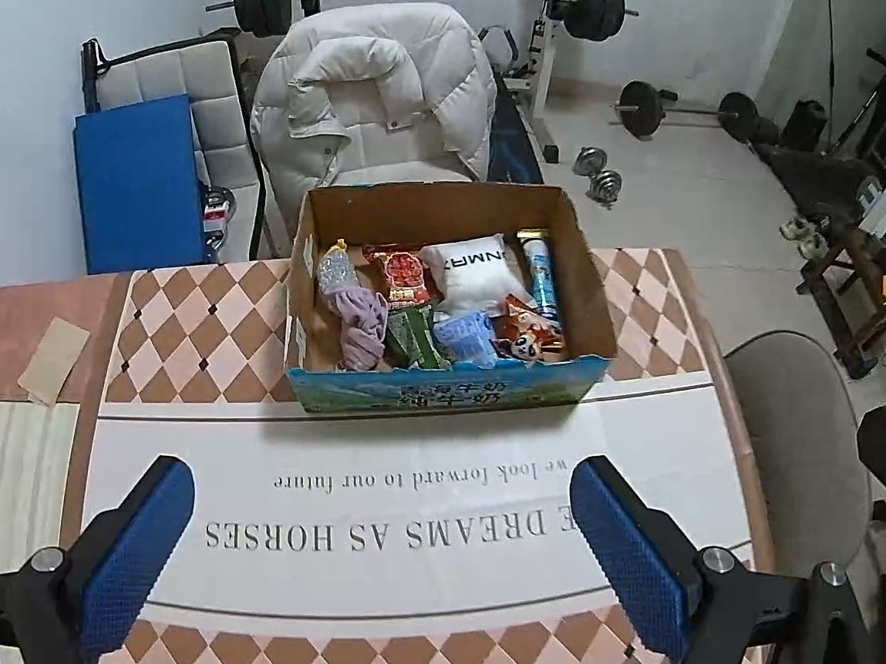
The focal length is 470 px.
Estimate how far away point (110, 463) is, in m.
0.485
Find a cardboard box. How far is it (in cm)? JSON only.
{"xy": [404, 210], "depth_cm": 58.2}
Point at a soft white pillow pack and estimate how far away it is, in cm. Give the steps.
Location: (473, 273)
Endpoints: (463, 241), (486, 314)
Size in pixels = sqrt((486 - 463)^2 + (314 - 241)^2) = 77 px
Actual size ≈ 9.2 cm
Distance from the camera = focal length * actual size / size in pixels = 470 * 9.2 / 77 = 56.2 cm
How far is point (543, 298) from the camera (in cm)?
55.9
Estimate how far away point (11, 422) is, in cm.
50.7
